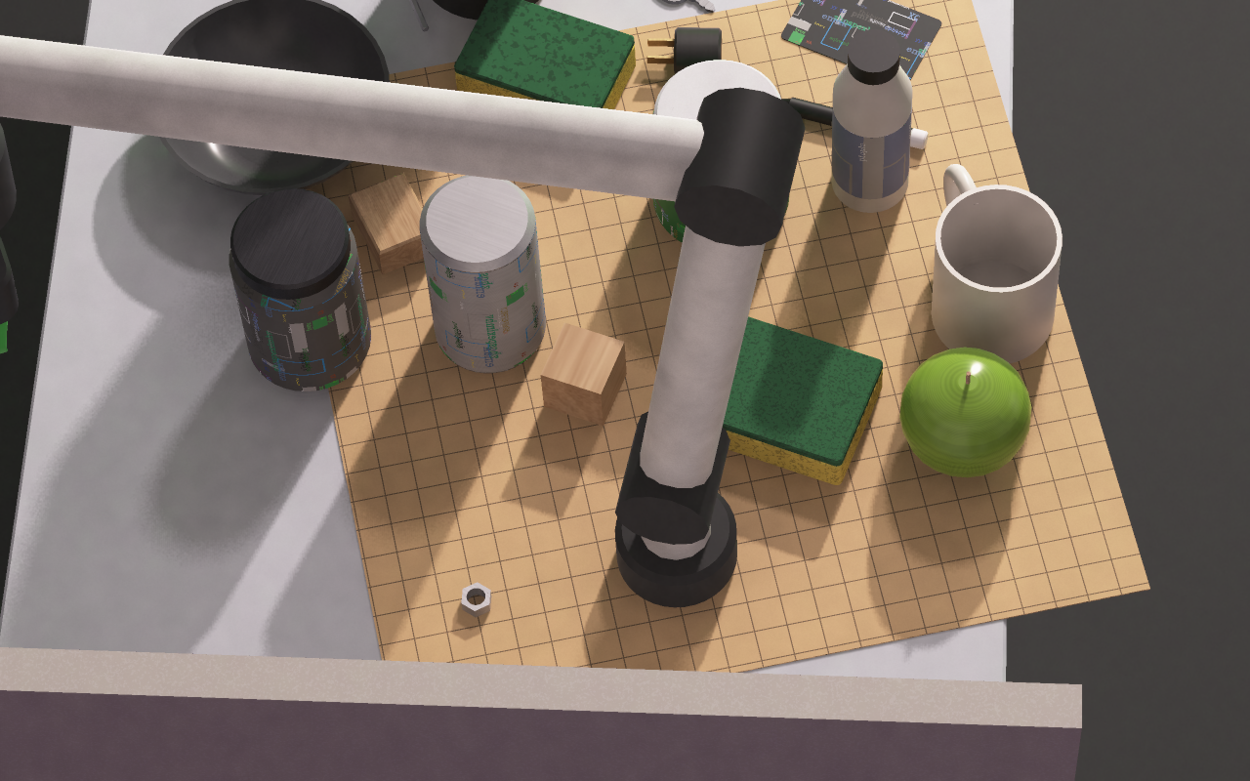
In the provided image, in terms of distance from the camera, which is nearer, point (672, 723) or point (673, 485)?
point (672, 723)

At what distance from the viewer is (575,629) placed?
2.368 m

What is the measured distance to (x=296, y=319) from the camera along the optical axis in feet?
7.786

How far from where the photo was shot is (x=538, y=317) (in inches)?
95.74

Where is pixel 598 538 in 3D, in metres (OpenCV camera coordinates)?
(-0.015, 0.085, 2.396)

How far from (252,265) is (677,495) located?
0.284 m

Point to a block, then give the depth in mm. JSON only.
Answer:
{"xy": [389, 222], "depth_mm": 2477}

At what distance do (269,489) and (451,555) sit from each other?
0.383ft

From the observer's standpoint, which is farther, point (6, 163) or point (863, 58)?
point (863, 58)

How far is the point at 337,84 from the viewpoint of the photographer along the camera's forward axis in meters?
2.046

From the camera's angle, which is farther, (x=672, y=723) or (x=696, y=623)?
(x=696, y=623)

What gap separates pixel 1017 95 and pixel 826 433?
117.2cm

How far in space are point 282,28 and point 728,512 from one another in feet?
1.440

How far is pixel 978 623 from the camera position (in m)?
2.360

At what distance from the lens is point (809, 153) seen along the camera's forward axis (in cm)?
252.1

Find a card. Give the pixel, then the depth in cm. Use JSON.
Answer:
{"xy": [853, 17], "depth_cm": 256.9}

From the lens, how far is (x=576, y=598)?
237.7cm

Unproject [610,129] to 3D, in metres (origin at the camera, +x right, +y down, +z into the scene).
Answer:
(-0.007, -0.126, 2.011)

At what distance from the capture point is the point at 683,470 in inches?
88.74
